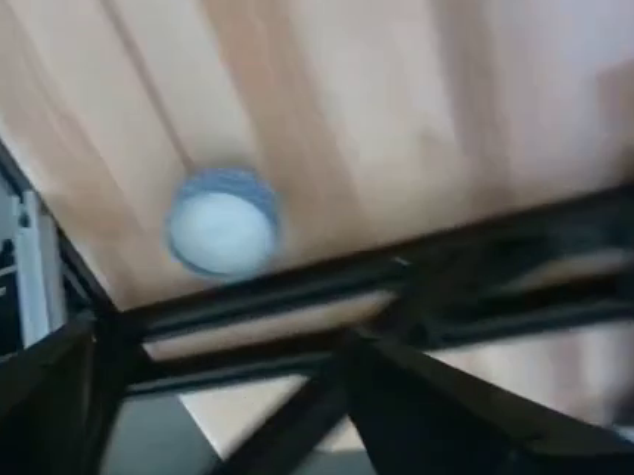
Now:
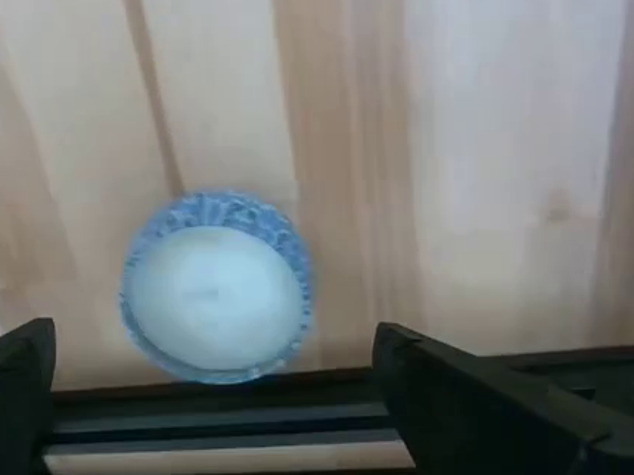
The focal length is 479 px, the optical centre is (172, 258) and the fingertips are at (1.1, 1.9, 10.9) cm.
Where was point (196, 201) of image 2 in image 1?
[200, 178]
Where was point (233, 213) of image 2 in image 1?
[220, 183]
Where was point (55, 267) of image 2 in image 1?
[129, 230]
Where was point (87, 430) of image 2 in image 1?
[166, 324]
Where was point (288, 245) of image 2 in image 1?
[256, 195]
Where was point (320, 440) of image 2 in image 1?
[311, 305]
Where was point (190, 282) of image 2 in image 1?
[204, 225]
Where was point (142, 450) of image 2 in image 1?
[201, 331]
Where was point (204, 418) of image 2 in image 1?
[235, 303]
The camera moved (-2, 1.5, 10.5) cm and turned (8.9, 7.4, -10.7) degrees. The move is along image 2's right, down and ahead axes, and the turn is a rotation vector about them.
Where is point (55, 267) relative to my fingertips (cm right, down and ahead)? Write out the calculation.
In image 1: (129, 230)
Lens distortion: small, but the shift is too small to rely on once the turn is undone
Depth by eye ≈ 18.7 cm
Right of the camera = (x - centre x) * depth / focal length = (55 - 172) * 18.7 / 479 = -4.6 cm
Down from the camera = (y - centre y) * depth / focal length = (267 - 258) * 18.7 / 479 = 0.4 cm
From the fingertips = (right, down, depth) - fingertips = (-4.6, 0.4, 18.7) - (1.1, 1.9, 10.9) = (-5.7, -1.5, 7.8) cm
Between the fingers? no
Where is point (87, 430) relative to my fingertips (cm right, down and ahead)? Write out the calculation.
In image 1: (166, 324)
Lens distortion: small
With the camera's turn undone = (166, 324) rotated by (-8.9, -7.4, 10.7) degrees = (83, 395)
Disparity in y = 395 - 430 = -35 px
Pixels from centre = 395 - 258 = 137 px
Depth = (focal length * move down - pixels from centre * move ahead) / disparity = (479 * 1.5 - 137 * 10.5) / (-35) = (718.5 - 1438.5) / (-35) = -720 / (-35) = 20.6 cm
Right of the camera = (x - centre x) * depth / focal length = (87 - 172) * 20.6 / 479 = -3.7 cm
Down from the camera = (y - centre y) * depth / focal length = (430 - 258) * 20.6 / 479 = 7.4 cm
From the fingertips = (right, down, depth) - fingertips = (-3.7, 7.4, 20.6) - (1.1, 1.9, 10.9) = (-4.8, 5.5, 9.7) cm
Between the fingers? no
